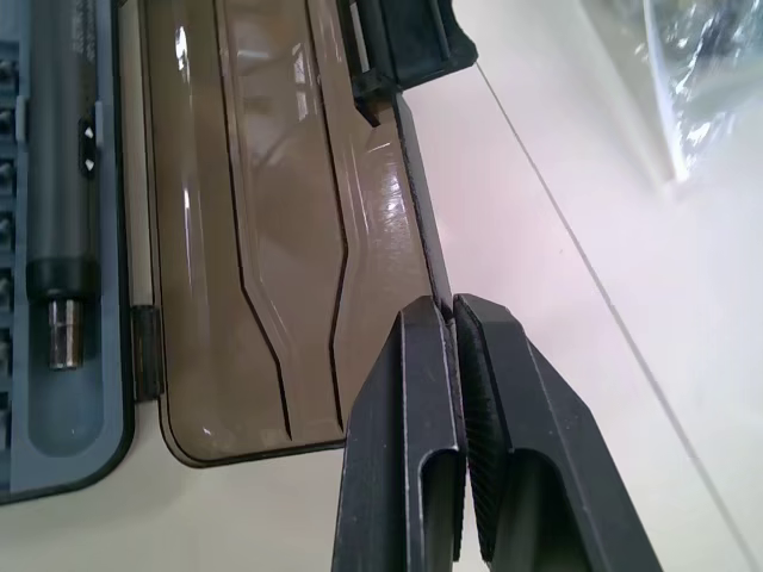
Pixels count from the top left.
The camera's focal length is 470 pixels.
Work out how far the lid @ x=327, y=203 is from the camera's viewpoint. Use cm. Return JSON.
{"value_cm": 12.9}
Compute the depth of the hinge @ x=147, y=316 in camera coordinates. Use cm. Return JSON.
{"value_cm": 13.6}
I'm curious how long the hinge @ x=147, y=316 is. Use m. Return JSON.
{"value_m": 0.027}
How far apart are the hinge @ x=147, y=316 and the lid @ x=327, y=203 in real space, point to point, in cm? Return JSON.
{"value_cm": 6.2}
